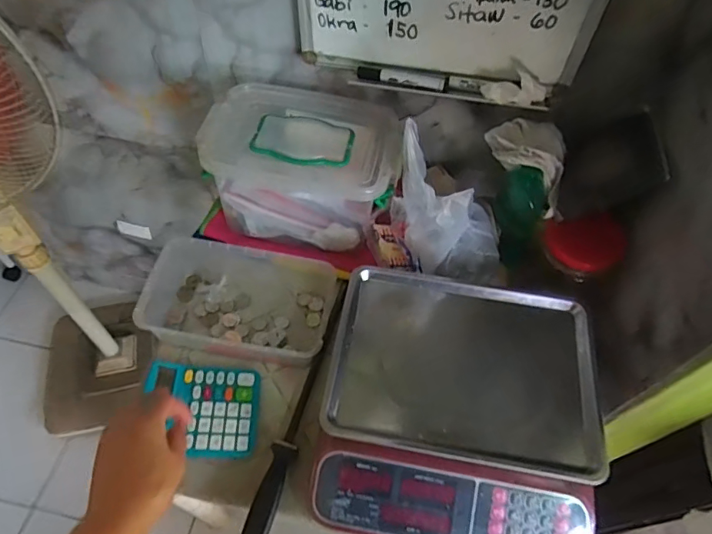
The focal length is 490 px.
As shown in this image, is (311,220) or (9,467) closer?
(311,220)

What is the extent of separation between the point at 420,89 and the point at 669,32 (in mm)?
328

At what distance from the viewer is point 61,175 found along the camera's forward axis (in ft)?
3.65

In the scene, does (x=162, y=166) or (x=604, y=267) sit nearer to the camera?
(x=604, y=267)

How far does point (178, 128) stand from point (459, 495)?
81.3 cm

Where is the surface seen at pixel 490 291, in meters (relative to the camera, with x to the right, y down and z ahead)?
(0.184, 0.033, 0.670)

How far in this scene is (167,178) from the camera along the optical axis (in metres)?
1.07

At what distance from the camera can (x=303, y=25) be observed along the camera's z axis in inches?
28.01

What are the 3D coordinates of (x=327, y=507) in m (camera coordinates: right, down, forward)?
(-0.033, 0.281, 0.572)

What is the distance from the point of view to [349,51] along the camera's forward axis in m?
0.74

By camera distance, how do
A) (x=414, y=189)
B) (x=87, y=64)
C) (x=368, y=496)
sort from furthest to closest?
(x=87, y=64) > (x=414, y=189) > (x=368, y=496)

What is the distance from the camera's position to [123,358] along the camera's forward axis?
1326mm

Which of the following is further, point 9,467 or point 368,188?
point 9,467

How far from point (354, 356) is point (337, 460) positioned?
55.1 centimetres

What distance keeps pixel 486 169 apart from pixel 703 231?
447mm

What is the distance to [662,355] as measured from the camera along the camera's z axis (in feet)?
1.77

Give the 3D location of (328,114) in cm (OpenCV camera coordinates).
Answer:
(-4.4, -24.5, 78.4)

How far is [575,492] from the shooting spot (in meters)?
0.56

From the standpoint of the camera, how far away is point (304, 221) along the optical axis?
766mm

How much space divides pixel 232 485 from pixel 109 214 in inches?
33.43

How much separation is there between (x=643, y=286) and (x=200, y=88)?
2.514 feet

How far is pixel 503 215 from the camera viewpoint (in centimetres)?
77.4

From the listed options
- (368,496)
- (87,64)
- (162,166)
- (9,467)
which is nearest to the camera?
(368,496)
